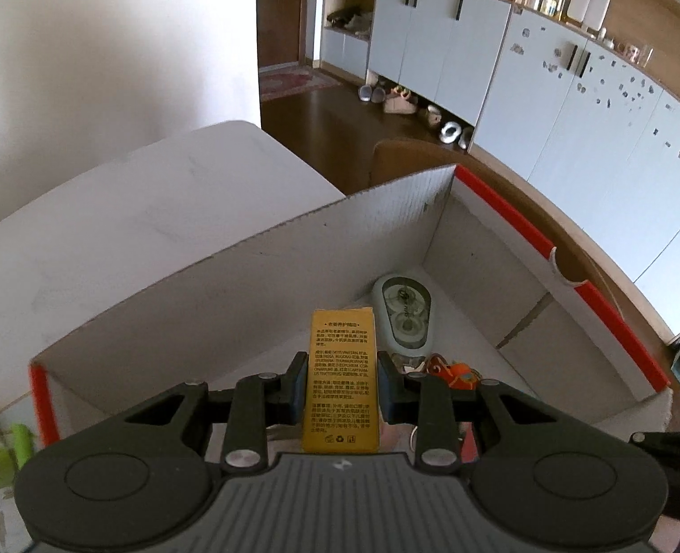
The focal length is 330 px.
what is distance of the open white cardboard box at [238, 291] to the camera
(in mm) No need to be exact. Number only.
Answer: 166
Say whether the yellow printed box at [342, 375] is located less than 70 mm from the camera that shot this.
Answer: No.
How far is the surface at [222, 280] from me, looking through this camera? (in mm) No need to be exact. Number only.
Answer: 153
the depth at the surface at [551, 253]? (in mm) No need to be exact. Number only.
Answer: 168
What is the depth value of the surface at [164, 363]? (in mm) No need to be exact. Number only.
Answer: 166
